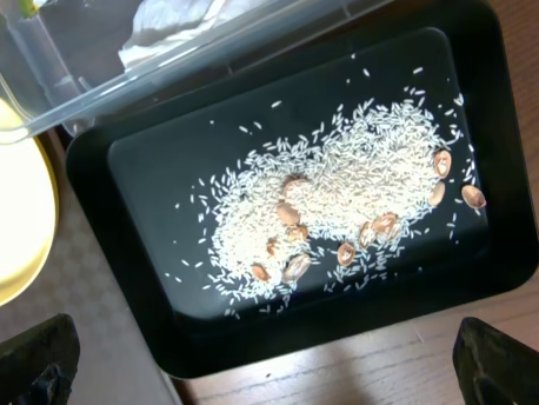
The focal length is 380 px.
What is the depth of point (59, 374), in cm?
9.0
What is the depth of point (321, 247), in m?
0.288
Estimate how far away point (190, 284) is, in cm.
30.1
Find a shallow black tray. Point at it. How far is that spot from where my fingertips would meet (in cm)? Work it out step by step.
Where the fingertips would meet: pixel (260, 350), depth ~ 9.5 cm
Shallow black tray: pixel (138, 160), depth ~ 27.6 cm
Ahead = object depth - fingertip depth = 27.6 - 9.5 = 18.1 cm
Right of the fingertips ~ -8.9 cm
Down from the fingertips ~ -7.1 cm
Distance = sqrt(ahead**2 + right**2 + down**2) = sqrt(18.1**2 + (-8.9)**2 + (-7.1)**2) = 21.4 cm
